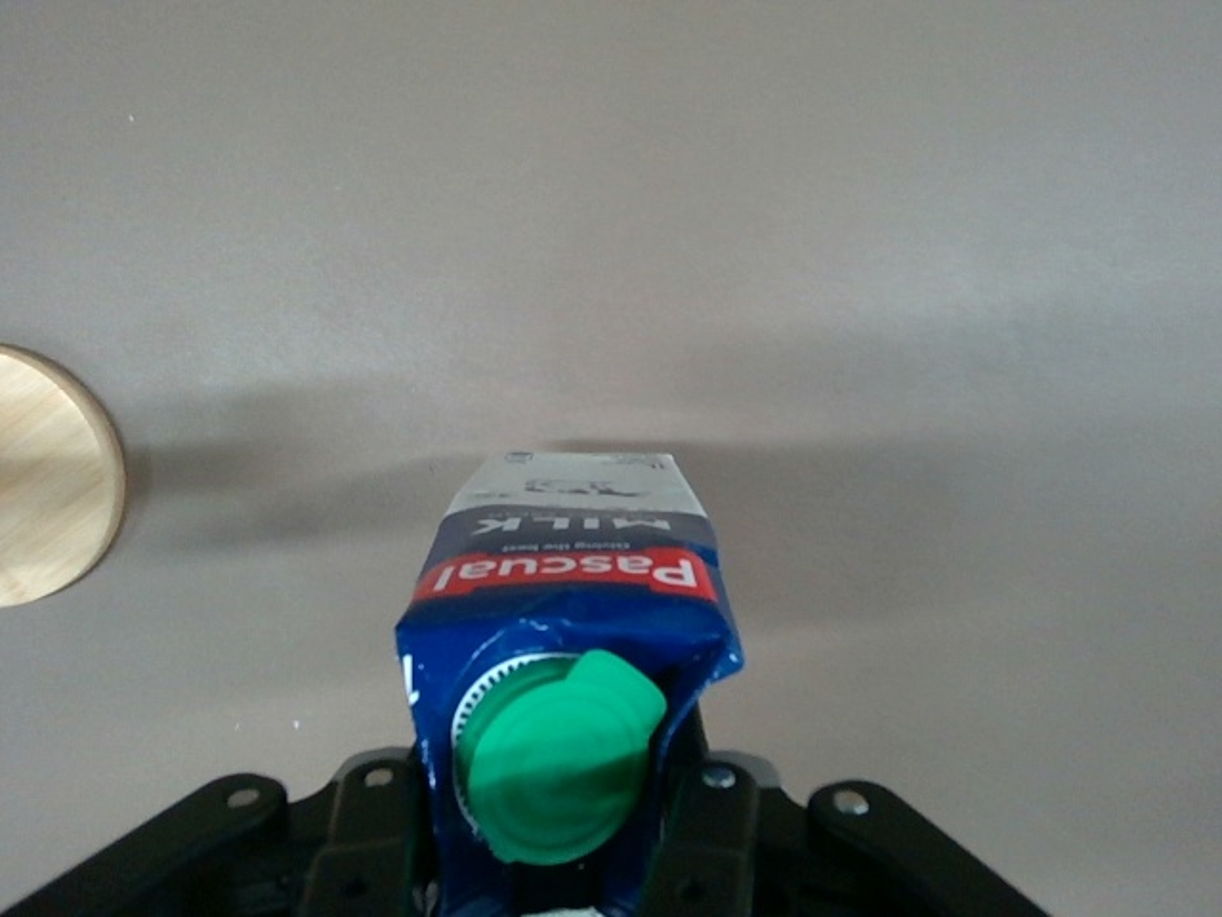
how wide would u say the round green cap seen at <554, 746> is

0.030 m

